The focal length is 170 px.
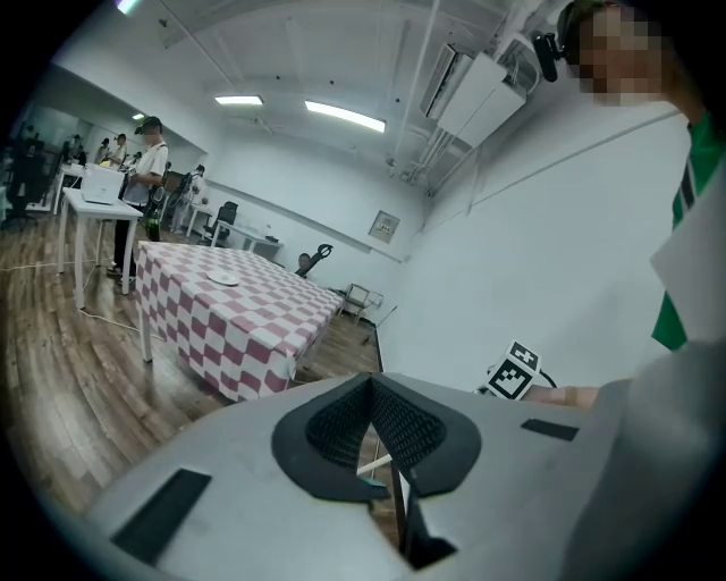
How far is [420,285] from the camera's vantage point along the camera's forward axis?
207.3 centimetres

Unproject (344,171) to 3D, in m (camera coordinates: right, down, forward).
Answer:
(-0.463, -2.397, 3.053)

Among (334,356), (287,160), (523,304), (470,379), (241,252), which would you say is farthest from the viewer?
(287,160)

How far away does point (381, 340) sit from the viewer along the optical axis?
2.514 meters

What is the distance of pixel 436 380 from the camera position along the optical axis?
986mm

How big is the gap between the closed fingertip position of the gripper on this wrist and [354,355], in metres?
2.126

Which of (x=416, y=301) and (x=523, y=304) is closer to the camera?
(x=523, y=304)

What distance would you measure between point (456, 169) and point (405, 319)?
2.370 m

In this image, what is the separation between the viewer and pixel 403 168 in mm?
2854

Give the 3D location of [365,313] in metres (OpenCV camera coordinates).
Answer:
(-0.028, 0.477, 3.482)

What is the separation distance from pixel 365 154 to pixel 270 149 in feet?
7.166

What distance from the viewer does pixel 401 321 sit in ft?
6.989

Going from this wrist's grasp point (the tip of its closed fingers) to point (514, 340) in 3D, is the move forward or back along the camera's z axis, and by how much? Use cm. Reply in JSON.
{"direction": "forward", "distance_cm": 13.2}

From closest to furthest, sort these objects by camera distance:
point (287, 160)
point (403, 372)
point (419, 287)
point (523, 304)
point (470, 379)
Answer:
point (523, 304)
point (470, 379)
point (403, 372)
point (419, 287)
point (287, 160)

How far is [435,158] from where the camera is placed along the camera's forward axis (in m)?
2.177

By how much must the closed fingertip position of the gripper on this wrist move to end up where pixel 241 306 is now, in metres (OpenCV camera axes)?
(-0.472, 0.007, 0.439)

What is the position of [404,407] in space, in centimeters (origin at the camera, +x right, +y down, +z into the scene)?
(1.7, 5.5, 7.0)

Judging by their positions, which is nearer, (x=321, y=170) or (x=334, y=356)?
(x=334, y=356)

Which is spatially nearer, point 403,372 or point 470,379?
point 470,379

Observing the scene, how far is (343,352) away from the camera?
202.8 cm

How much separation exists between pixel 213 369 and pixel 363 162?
391.1cm

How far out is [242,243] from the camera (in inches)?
127.13

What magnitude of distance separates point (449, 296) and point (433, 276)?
53.5 centimetres

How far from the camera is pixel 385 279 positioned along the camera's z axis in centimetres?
338.4

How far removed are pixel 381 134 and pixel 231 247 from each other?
3.802 meters

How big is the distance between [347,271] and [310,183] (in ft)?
6.502

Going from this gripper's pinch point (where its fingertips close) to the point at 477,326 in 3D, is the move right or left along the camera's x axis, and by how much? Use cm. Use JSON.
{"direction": "right", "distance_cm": 62.5}
